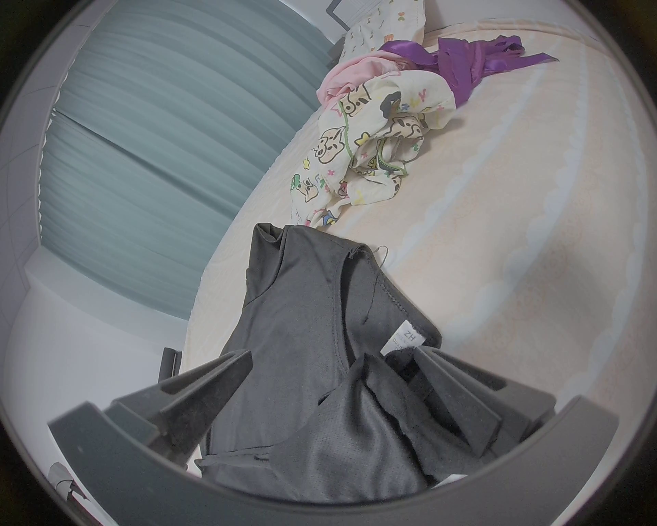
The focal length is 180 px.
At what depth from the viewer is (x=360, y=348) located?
134 millimetres

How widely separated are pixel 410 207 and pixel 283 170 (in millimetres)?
633

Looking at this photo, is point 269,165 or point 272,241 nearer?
point 272,241

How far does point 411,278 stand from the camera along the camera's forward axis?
0.129 m

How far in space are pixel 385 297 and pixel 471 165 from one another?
144mm

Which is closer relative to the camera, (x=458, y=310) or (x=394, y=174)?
(x=458, y=310)

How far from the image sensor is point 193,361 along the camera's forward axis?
1.773ft

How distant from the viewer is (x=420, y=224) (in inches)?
5.58

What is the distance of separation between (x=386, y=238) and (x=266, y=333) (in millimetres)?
203

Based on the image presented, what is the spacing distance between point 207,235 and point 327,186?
5.749ft

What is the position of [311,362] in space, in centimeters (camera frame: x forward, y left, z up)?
(15.9, 1.6, -9.6)

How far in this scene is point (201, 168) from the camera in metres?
1.137

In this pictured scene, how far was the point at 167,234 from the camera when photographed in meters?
1.350

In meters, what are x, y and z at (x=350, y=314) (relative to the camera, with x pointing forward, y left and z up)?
(0.153, -0.020, -0.045)

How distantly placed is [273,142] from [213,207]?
760 millimetres

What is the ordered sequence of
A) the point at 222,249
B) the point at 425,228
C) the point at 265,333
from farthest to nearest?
the point at 222,249, the point at 265,333, the point at 425,228

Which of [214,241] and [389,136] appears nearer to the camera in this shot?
[389,136]

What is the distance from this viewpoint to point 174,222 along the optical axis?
1.303 meters

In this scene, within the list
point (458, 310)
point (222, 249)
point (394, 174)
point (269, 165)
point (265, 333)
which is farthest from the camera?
point (269, 165)

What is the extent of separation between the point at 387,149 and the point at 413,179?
43 mm

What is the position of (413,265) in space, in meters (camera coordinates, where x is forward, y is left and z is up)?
(0.132, -0.068, -0.002)

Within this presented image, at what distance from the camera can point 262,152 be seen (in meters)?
1.227

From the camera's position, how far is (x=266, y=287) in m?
0.281
